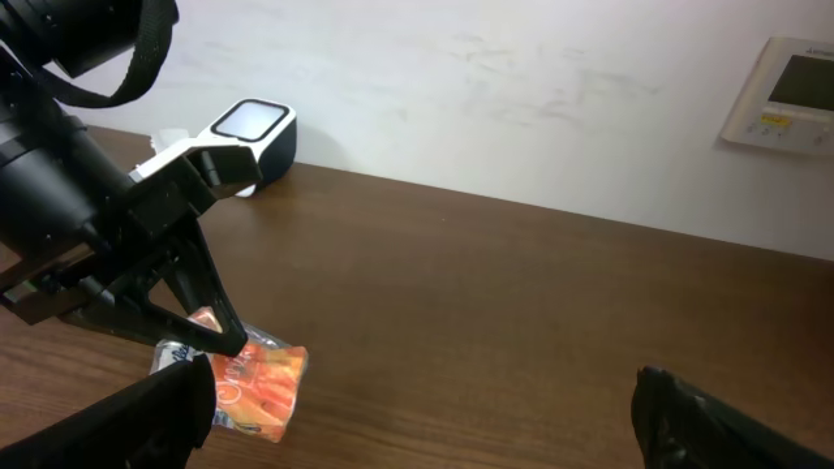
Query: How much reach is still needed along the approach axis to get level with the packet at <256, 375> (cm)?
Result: 11.7cm
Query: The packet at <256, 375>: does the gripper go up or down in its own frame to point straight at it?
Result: down
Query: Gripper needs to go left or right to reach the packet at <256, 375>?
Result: left
